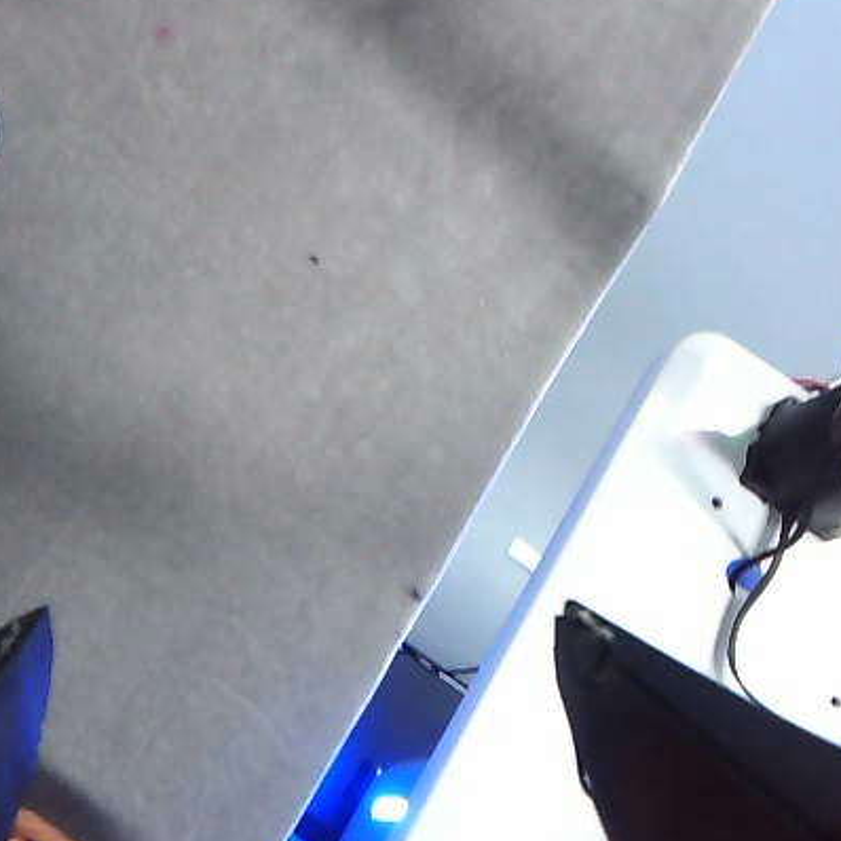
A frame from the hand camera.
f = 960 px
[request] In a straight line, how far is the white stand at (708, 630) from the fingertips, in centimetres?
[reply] roughly 37.4 centimeters
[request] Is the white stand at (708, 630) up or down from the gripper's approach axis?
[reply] down
